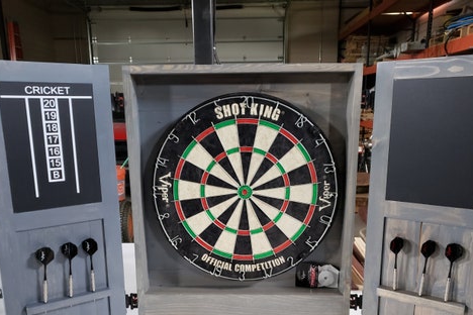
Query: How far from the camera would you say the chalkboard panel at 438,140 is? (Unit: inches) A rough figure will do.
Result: 48 inches
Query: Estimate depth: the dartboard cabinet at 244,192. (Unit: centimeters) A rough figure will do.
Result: 139 centimeters
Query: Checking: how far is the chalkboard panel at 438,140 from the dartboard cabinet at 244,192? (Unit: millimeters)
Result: 464 millimeters
